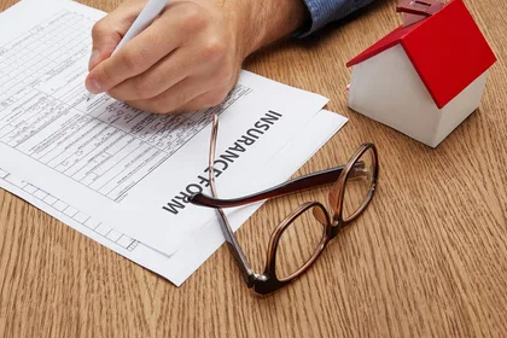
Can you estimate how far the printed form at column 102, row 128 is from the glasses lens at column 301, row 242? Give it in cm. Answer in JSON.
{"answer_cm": 20.2}
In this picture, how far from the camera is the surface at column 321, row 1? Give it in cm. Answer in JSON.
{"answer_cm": 96.1}
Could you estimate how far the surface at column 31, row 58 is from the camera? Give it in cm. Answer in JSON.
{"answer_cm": 96.5}
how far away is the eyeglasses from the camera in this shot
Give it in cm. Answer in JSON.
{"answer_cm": 78.9}
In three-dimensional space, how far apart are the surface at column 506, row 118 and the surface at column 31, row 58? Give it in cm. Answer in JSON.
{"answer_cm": 41.2}
